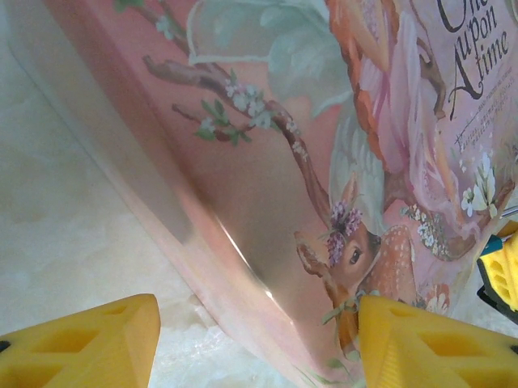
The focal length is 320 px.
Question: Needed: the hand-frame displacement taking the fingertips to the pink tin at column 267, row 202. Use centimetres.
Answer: To get to the pink tin at column 267, row 202: 0.2 cm to the right, 3.8 cm up and 0.3 cm back.

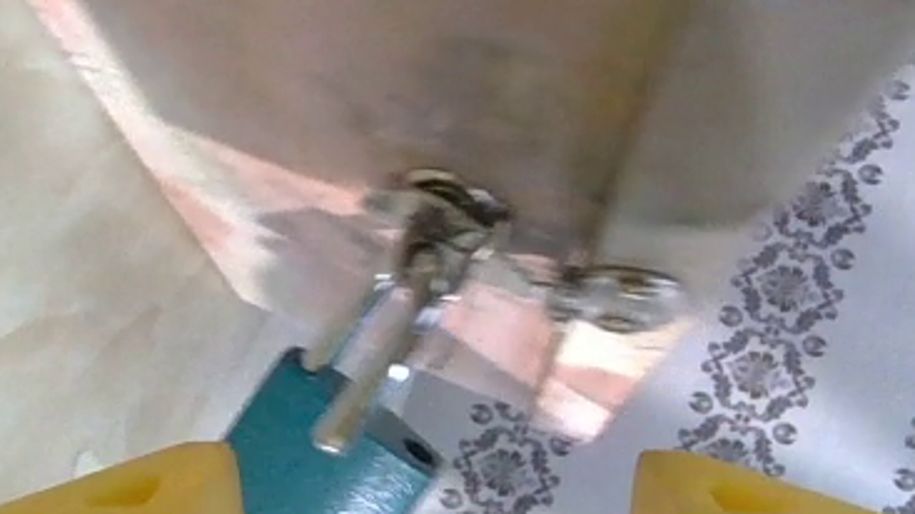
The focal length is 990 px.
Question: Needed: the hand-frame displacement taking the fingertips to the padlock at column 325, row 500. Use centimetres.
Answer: To get to the padlock at column 325, row 500: 1.3 cm to the left, 2.1 cm down and 2.0 cm forward.

